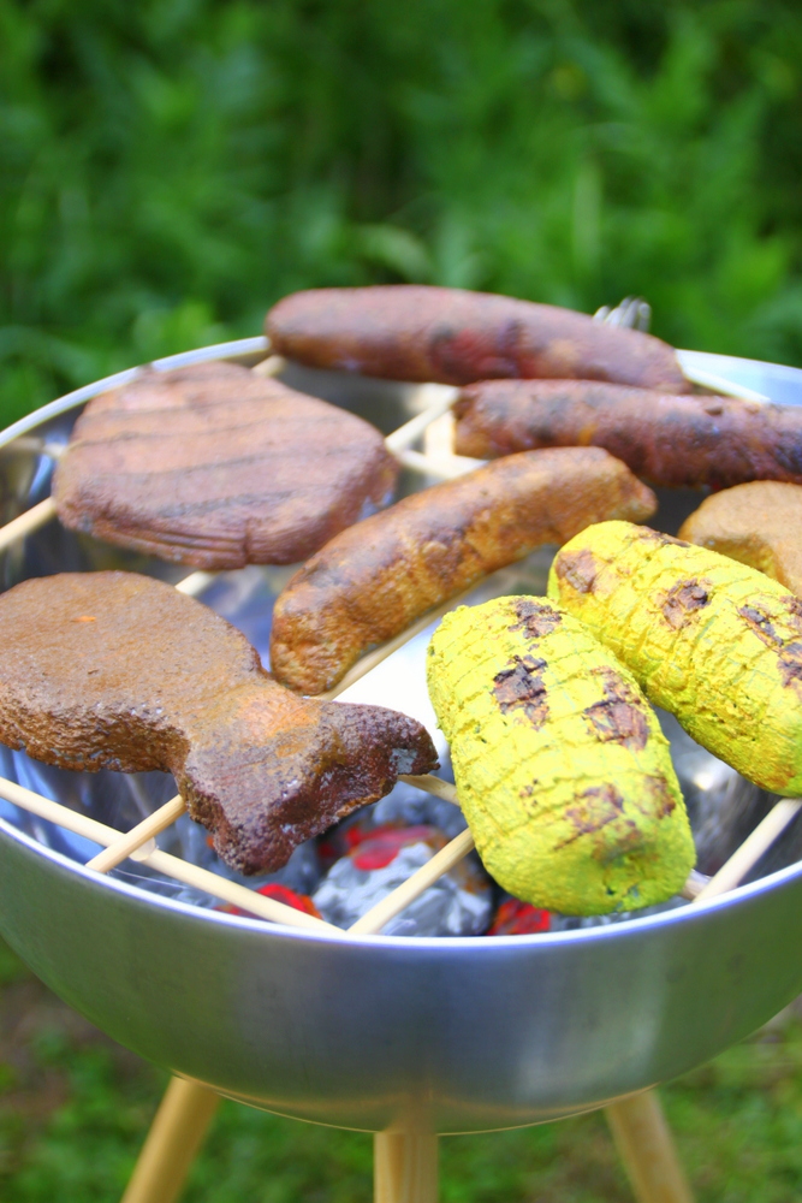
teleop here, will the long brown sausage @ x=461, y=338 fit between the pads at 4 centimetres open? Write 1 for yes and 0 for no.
1

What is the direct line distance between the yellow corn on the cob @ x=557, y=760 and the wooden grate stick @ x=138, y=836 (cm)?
It comes to 9.6 centimetres.

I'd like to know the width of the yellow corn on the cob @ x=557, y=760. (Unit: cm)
About 4.5 centimetres, judging by the image.

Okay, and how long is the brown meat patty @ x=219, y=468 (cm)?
9.7 centimetres, roughly.

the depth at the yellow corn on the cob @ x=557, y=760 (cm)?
Roughly 33.7 centimetres from the viewpoint.

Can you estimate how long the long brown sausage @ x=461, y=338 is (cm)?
That's around 12.8 centimetres.

